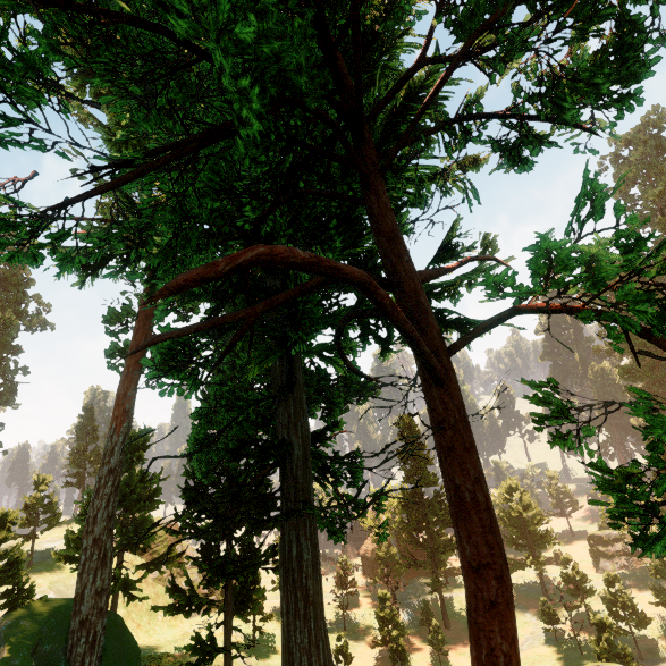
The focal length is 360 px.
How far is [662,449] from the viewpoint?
9.42 ft

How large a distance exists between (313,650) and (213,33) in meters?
14.6

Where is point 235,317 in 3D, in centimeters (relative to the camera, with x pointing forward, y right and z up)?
(378, -102, 17)

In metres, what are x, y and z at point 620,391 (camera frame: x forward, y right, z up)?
(75.13, 58.81, -12.08)

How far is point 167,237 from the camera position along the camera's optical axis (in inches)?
228

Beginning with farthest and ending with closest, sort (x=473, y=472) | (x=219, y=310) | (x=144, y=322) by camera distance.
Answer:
(x=144, y=322) > (x=219, y=310) > (x=473, y=472)

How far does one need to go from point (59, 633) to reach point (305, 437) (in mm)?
17935

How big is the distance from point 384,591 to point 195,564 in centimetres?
2189

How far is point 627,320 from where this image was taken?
2819mm

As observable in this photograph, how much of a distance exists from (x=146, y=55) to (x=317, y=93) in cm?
211

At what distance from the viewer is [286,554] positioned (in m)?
12.3

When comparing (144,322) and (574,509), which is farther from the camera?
(574,509)

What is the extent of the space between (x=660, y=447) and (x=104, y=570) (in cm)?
2499

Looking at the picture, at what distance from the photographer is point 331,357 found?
13367 mm

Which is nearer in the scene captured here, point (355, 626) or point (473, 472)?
point (473, 472)

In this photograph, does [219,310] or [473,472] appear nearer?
[473,472]

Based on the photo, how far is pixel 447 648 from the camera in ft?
127

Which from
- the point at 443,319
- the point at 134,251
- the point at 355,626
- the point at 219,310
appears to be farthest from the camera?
the point at 355,626

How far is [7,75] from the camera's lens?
2781 millimetres

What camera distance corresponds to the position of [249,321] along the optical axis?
3843mm

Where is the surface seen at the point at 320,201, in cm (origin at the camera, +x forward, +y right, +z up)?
(710, -25, 259)

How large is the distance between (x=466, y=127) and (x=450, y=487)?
5.66 metres

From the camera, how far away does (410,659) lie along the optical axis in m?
36.6
